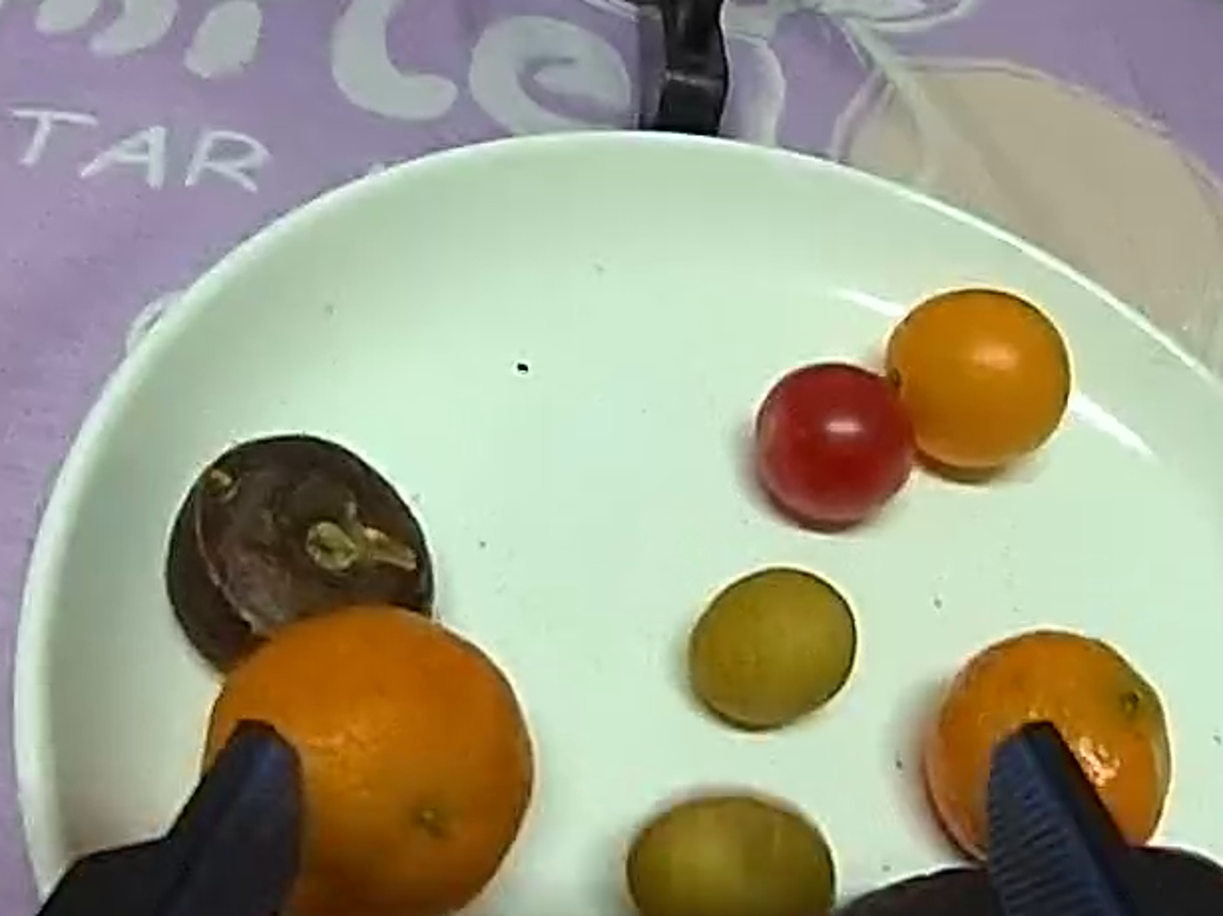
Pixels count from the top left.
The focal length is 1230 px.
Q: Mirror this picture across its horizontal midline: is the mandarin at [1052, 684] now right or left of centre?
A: right
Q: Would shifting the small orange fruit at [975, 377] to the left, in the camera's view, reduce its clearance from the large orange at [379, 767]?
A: yes
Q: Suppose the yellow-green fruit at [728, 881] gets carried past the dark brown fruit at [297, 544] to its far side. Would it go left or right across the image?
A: left
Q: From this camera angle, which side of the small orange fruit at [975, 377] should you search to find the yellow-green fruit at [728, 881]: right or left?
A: left
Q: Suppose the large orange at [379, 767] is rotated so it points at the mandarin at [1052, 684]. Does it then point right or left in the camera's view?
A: right
